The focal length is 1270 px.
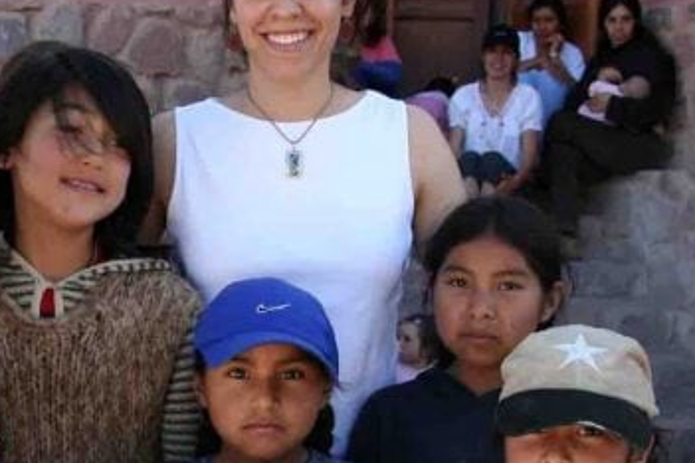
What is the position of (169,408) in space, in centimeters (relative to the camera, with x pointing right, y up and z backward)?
(-28, -28, -197)

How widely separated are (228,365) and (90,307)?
0.23m

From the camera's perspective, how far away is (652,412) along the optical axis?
1.88 meters

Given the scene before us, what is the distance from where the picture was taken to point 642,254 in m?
6.59

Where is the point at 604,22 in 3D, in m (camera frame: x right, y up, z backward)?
(1.33, 1.08, -6.74)

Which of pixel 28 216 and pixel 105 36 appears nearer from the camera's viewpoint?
pixel 28 216

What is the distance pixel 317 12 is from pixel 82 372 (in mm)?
741

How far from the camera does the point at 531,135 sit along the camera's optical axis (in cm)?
701

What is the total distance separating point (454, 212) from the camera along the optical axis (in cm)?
226

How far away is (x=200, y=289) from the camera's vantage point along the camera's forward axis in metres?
2.14

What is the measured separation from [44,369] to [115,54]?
4.21 metres

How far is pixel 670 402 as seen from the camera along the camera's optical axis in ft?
19.8

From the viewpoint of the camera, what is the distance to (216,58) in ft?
20.0

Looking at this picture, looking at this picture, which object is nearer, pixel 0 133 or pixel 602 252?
pixel 0 133

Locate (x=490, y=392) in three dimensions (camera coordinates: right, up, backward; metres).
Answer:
(0.24, -0.28, -2.19)

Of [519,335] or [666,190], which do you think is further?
[666,190]

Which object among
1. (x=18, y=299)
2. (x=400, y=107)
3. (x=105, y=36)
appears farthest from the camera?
(x=105, y=36)

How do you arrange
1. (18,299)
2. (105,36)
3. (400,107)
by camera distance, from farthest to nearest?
1. (105,36)
2. (400,107)
3. (18,299)

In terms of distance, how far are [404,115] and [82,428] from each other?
815mm

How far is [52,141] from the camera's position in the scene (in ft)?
6.39

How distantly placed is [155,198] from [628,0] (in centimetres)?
490

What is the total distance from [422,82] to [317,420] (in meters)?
6.64

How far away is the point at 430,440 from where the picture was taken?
2.13m
